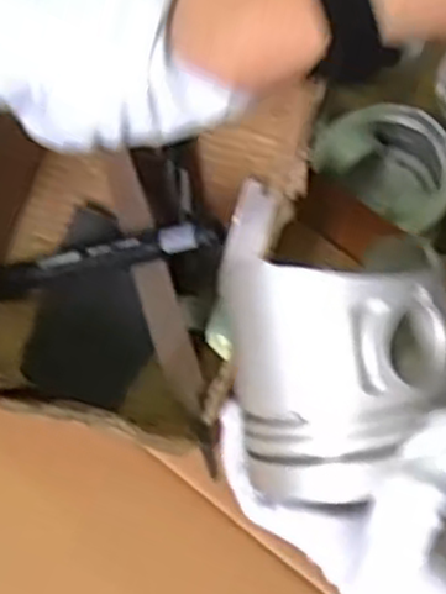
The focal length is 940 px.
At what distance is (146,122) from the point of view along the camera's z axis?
0.369 m

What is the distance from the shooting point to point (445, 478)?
0.336 metres

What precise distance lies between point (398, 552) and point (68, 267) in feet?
0.799

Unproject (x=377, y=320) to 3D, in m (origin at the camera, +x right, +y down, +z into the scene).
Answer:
(0.058, 0.009, 0.349)

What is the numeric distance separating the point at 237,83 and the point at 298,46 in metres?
0.027

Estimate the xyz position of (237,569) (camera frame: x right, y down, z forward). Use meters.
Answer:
(0.008, 0.137, 0.480)

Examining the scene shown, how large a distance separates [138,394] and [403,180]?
24.6 centimetres

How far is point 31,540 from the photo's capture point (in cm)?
49.7

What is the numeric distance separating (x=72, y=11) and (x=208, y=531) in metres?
0.265

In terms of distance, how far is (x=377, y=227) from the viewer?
0.543 metres

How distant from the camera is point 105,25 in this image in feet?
1.165

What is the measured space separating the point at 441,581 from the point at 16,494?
245 millimetres

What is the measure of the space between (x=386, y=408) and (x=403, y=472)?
0.081ft

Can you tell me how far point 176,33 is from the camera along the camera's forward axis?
1.114 feet

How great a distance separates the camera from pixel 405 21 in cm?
34.0

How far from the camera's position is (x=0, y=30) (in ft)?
1.212

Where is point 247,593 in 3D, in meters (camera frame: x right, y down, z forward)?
(0.013, 0.149, 0.478)

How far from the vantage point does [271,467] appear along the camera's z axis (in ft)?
1.214
